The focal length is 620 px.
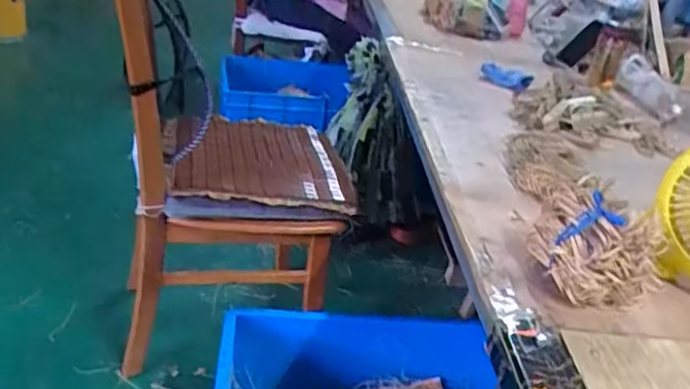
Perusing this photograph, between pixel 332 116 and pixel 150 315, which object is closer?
pixel 150 315

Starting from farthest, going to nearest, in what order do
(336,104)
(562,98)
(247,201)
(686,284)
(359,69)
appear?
1. (336,104)
2. (359,69)
3. (562,98)
4. (247,201)
5. (686,284)

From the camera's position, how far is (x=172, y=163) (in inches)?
52.03

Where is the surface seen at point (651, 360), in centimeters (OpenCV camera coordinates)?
(33.9, 18.3, 68.1)

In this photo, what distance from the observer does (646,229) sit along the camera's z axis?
0.703 metres

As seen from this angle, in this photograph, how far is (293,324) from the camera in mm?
1243

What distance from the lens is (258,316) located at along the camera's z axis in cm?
121.2

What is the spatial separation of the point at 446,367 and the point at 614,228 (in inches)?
27.36

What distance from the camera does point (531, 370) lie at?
630 mm

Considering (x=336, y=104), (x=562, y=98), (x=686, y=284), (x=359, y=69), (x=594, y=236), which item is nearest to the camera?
(x=594, y=236)

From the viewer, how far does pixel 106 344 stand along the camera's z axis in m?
1.393

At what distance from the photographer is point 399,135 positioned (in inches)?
94.21

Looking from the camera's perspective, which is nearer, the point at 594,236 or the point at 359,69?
the point at 594,236

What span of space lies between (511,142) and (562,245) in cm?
52.2

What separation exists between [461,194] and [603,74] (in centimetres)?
101.6

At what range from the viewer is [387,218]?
242.8 centimetres

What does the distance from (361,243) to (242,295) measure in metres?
0.671

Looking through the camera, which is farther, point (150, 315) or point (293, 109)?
point (293, 109)

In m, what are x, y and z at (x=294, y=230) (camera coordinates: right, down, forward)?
(-0.108, 0.077, 1.313)

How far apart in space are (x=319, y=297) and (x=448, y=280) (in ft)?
2.251

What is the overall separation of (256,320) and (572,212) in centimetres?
66.8

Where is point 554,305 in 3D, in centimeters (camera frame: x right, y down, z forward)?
(25.0, 13.2, 73.7)

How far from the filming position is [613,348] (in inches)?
27.22
